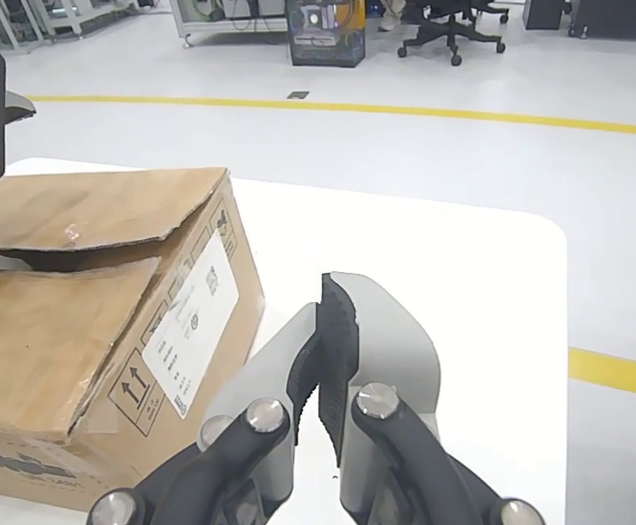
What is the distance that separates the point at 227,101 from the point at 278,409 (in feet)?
9.09

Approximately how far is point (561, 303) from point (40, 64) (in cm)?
466.3

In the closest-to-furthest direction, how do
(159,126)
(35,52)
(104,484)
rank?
(104,484) → (159,126) → (35,52)

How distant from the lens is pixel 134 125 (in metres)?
2.49

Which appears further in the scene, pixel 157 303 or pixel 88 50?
pixel 88 50

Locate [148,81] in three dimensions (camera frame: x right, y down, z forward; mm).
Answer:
(-1221, -1266, 3048)

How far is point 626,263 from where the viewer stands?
51.06 inches

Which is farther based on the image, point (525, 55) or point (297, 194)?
point (525, 55)

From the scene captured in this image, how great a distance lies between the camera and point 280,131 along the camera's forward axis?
7.300 ft

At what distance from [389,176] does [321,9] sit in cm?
161.8

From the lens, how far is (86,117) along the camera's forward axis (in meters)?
2.67

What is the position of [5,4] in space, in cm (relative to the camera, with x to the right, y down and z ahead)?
(-316.4, -260.1, 426.9)

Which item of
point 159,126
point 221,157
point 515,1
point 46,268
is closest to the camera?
point 46,268

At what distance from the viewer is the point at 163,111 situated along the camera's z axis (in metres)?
2.60

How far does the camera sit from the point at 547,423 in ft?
1.05

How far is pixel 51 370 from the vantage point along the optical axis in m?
0.21

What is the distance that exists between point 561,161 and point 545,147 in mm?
128

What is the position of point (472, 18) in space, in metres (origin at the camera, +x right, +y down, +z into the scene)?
(1.033, -1.661, 2.930)

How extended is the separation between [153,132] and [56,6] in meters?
3.27

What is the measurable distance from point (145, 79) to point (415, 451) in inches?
138.87

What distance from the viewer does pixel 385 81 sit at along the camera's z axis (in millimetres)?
2607

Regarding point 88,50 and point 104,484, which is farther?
point 88,50

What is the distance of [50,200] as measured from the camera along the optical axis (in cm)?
33.7
